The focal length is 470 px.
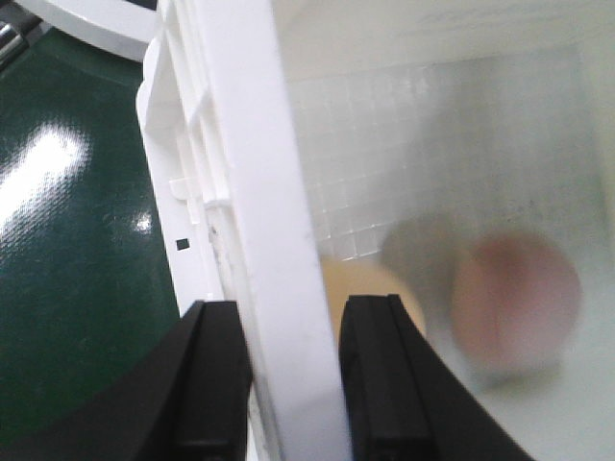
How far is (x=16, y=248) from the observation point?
35.8 centimetres

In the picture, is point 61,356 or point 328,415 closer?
point 328,415

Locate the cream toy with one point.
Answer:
(360,289)

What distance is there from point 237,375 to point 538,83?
1.328ft

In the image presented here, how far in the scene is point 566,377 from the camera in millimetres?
336

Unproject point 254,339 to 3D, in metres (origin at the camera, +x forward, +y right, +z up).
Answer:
(0.095, -0.008, -0.026)

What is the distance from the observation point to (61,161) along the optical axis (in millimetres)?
379

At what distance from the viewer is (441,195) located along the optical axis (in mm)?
375

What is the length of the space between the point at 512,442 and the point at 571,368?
33.4cm

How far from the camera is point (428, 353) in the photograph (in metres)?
0.09

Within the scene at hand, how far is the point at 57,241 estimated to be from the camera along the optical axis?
36.8 cm

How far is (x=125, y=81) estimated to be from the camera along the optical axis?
41.1cm

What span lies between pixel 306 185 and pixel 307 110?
0.183 ft

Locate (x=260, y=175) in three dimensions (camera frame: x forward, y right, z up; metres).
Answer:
(0.097, -0.007, 0.007)

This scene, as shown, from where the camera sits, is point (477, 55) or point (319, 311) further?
point (477, 55)

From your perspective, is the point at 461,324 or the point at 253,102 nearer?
the point at 253,102

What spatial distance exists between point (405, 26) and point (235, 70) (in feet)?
0.77

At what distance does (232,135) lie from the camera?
0.10m
